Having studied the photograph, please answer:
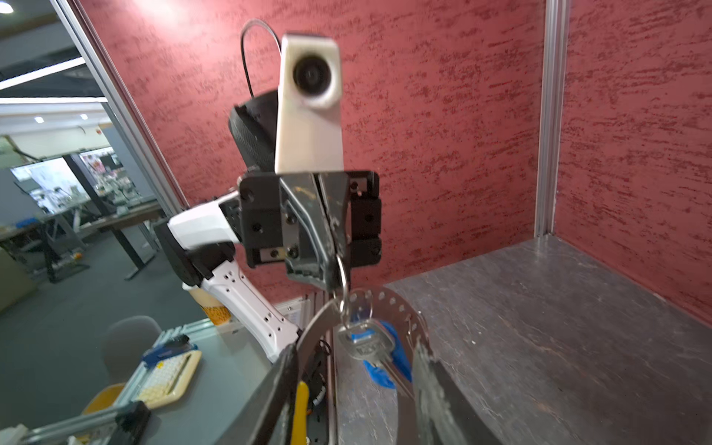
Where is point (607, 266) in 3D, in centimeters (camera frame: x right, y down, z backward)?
(64.0, 11.7, -62.4)

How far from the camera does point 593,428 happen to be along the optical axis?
1.256ft

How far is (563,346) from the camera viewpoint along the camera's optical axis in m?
0.494

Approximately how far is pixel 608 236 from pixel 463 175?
0.371 meters

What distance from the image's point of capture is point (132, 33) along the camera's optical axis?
20.88 inches

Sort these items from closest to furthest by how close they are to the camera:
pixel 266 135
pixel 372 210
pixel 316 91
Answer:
1. pixel 316 91
2. pixel 372 210
3. pixel 266 135

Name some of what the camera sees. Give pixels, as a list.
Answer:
- blue-headed key (366, 343)
- perforated metal band (385, 301)

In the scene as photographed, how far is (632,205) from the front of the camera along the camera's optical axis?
55.3 cm

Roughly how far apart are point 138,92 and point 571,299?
1.088 meters

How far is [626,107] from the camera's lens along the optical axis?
515 mm

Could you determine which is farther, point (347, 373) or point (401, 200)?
point (401, 200)

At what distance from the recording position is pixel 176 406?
598mm

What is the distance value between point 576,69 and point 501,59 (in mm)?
167

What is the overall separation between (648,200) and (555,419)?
1.513 ft

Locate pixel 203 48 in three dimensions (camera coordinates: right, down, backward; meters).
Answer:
(-0.328, -0.349, -0.554)

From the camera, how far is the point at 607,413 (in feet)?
1.289

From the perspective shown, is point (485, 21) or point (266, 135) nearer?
point (266, 135)

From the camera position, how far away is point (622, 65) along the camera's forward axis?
1.653 feet
